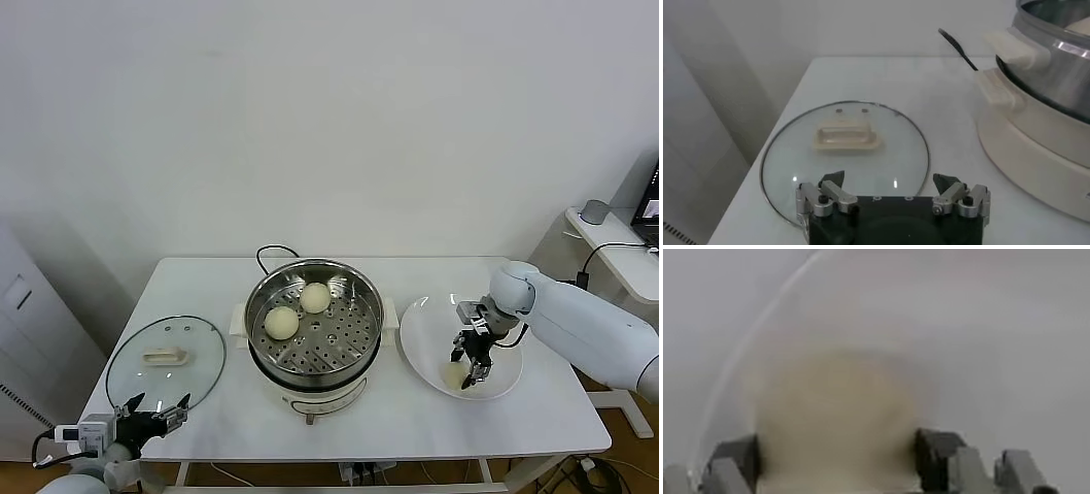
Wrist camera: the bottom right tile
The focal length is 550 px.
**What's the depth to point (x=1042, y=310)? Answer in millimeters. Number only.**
249

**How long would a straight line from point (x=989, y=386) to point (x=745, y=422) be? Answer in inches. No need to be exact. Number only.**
4

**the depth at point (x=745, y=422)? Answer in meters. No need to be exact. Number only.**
0.24

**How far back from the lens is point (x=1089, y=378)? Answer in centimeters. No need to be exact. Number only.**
25

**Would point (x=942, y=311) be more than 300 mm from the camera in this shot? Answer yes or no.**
No

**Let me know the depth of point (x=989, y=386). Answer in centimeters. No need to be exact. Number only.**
25

